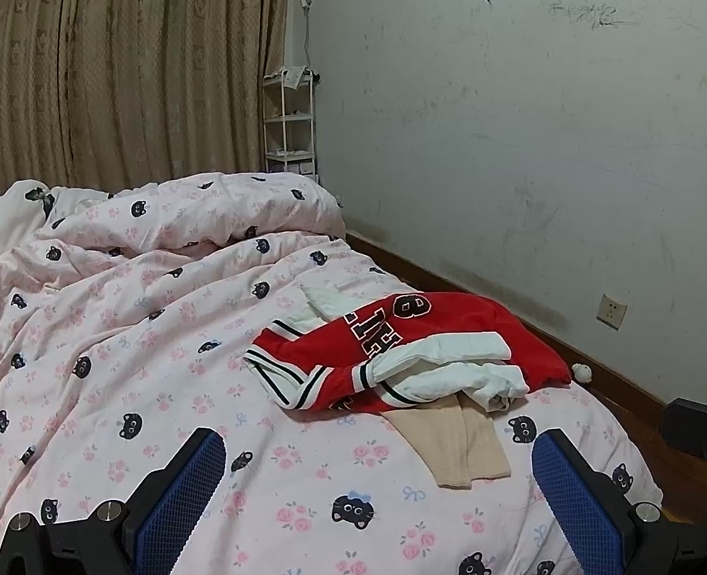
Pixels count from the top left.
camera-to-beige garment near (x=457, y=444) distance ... 0.29 m.
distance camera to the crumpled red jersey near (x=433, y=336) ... 0.36 m.
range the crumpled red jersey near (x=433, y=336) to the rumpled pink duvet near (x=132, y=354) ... 0.37 m.
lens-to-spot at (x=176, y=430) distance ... 0.33 m.
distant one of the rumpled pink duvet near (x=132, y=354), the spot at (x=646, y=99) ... The spot at (x=646, y=99).
